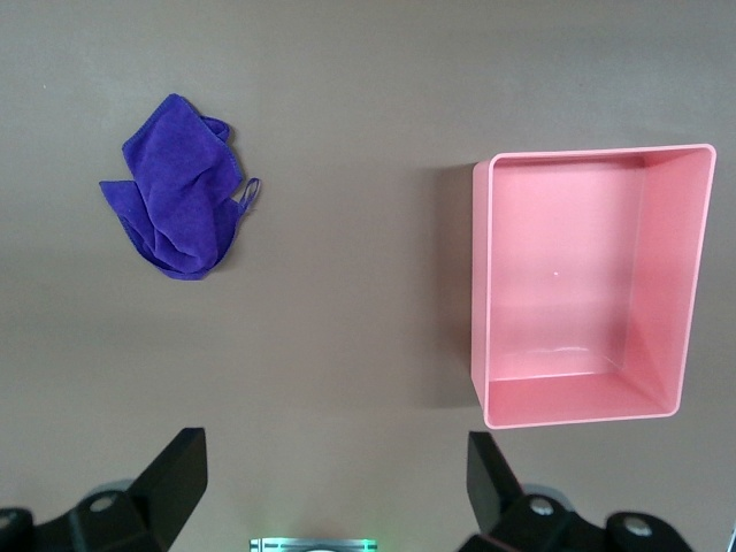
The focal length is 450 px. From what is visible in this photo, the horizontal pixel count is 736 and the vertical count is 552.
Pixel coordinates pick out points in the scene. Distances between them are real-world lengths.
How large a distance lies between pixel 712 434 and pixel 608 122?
506 mm

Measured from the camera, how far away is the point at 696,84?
0.543 m

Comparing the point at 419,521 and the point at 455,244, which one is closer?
the point at 455,244

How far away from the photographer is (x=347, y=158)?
55.0cm

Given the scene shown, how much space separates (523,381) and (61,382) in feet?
2.122

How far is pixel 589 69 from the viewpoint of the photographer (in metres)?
0.534

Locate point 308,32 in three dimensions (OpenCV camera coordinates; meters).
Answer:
(-0.072, -0.283, 0.511)

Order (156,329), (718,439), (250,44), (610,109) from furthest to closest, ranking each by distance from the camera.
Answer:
(718,439) → (156,329) → (610,109) → (250,44)

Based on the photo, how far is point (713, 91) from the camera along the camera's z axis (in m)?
0.547

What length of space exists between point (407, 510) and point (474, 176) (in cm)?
51.3

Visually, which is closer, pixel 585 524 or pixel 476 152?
pixel 585 524

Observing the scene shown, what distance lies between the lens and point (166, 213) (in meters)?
0.520

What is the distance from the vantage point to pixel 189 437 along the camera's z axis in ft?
0.455

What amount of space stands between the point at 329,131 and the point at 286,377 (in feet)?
1.101

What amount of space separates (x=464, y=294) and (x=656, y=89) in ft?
1.136

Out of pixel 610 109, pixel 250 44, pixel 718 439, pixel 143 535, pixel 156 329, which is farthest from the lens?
pixel 718 439

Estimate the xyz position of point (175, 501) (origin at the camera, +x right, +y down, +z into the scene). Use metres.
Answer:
(-0.056, 0.064, 0.126)

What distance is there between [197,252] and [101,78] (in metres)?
0.229

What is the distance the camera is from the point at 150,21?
50.1 cm

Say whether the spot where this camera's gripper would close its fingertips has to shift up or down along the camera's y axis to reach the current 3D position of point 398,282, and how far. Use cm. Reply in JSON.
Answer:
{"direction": "up", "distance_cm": 5.4}

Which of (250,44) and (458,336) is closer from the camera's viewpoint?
(250,44)

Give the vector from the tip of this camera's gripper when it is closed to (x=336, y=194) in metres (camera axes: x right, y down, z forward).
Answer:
(-0.033, -0.164, 0.398)

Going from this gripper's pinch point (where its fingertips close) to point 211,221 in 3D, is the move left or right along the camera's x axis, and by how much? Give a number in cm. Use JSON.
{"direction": "left", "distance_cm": 17.9}

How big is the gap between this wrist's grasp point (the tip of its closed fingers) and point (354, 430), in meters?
0.514

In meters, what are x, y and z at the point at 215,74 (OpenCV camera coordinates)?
(-0.182, -0.239, 0.519)

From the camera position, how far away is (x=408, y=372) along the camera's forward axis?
2.064 feet

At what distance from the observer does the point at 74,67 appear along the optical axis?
51.1 cm
